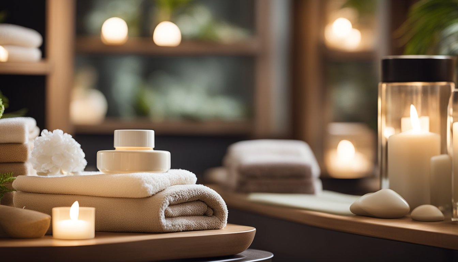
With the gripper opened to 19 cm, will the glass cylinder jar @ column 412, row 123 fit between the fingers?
yes
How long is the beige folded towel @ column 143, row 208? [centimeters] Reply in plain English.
The overall length of the beige folded towel @ column 143, row 208 works out to 22.8 cm.
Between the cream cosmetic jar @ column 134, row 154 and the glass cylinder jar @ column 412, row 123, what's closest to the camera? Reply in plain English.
Measured from the camera, the closer of the cream cosmetic jar @ column 134, row 154 and the glass cylinder jar @ column 412, row 123 is the cream cosmetic jar.
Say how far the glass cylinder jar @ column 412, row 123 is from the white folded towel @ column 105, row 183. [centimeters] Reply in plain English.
Straight-line distance, the glass cylinder jar @ column 412, row 123 to the white folded towel @ column 105, row 183: 44.4 cm.
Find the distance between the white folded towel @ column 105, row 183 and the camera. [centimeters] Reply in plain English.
Measured from the camera, the white folded towel @ column 105, row 183 is 92.4 cm away.
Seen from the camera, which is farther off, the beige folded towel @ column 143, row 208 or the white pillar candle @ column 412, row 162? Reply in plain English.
From the camera's viewpoint, the farther of the beige folded towel @ column 143, row 208 and the white pillar candle @ column 412, row 162 is the white pillar candle.
